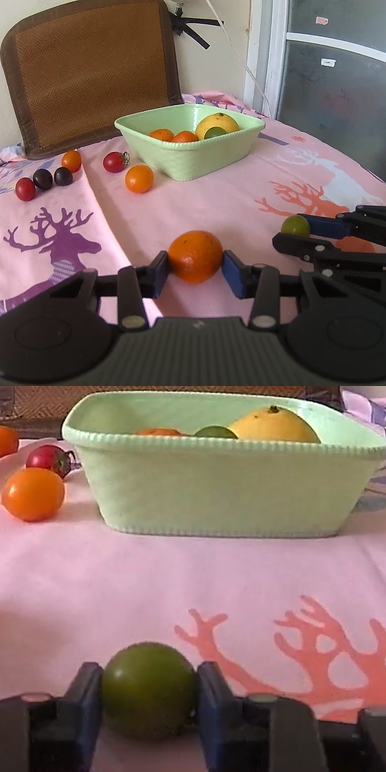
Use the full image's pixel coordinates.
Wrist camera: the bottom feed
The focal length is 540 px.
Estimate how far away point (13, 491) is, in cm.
28.3
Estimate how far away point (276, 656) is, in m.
0.185
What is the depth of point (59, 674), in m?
0.175
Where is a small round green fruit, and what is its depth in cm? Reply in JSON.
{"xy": [149, 688], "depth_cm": 13.0}
